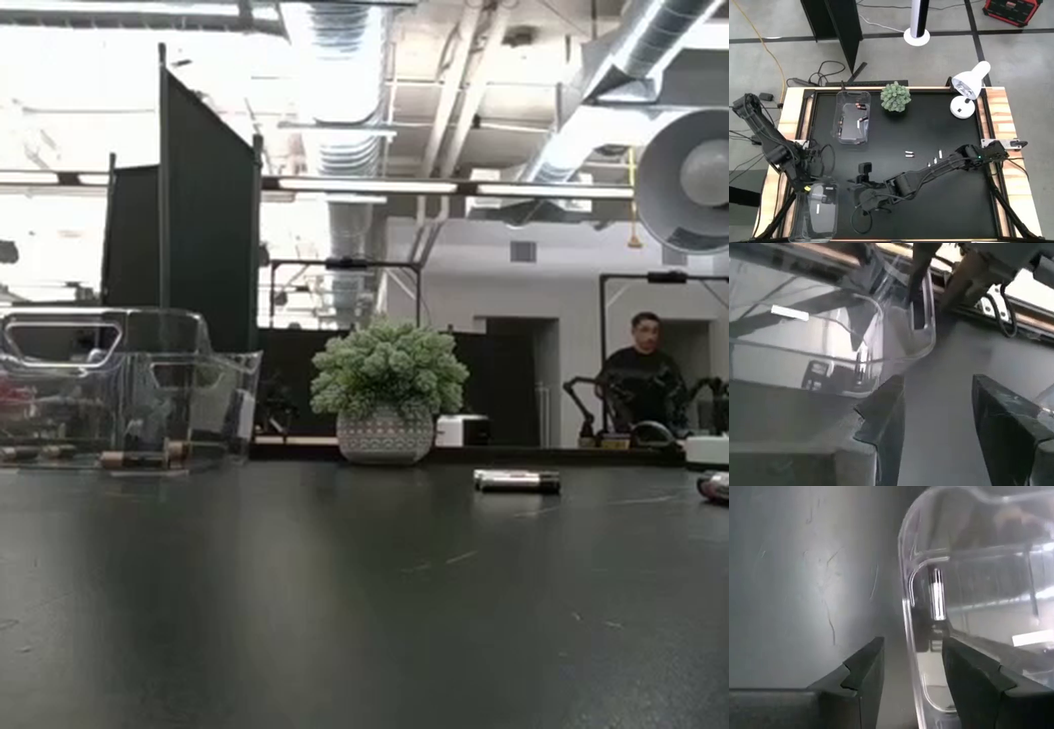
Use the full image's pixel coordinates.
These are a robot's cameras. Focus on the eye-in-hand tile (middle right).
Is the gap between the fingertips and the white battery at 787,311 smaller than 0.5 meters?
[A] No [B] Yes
[B] Yes
